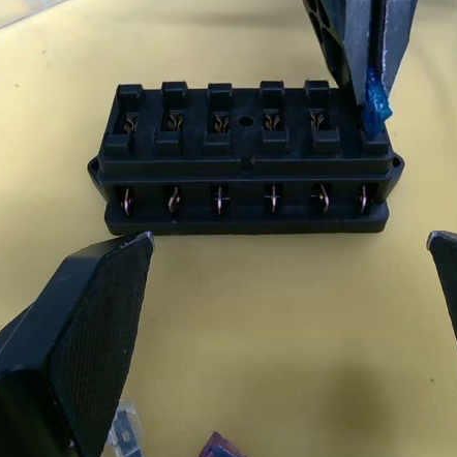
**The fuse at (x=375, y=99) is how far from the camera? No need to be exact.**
12 centimeters

